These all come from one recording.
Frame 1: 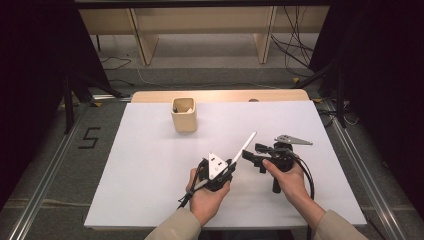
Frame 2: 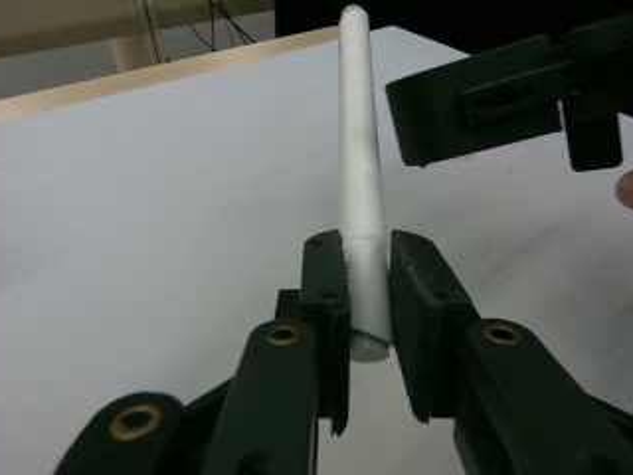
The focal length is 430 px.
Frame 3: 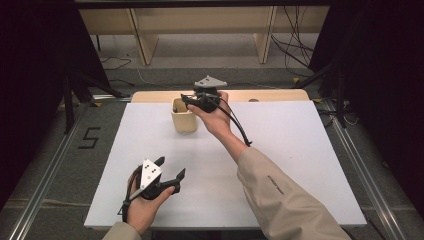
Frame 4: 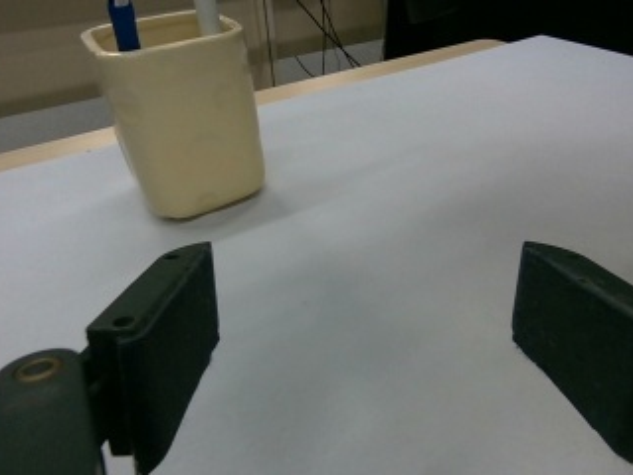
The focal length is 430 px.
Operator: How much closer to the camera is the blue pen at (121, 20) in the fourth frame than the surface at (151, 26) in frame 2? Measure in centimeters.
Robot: 127.9 centimeters
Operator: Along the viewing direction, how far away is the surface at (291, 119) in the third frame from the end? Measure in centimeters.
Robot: Around 35.3 centimeters
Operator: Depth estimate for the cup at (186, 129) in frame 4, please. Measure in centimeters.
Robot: Around 25.1 centimeters
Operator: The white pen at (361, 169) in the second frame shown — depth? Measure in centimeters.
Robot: Around 11.2 centimeters
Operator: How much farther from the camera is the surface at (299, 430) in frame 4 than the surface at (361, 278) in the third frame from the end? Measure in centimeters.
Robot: 8.1 centimeters
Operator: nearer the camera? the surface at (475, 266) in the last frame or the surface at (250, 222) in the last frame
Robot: The surface at (475, 266) in the last frame
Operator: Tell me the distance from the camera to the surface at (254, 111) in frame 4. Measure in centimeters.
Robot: Around 27.4 centimeters
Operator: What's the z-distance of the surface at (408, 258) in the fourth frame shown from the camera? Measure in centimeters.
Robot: Around 25.0 centimeters
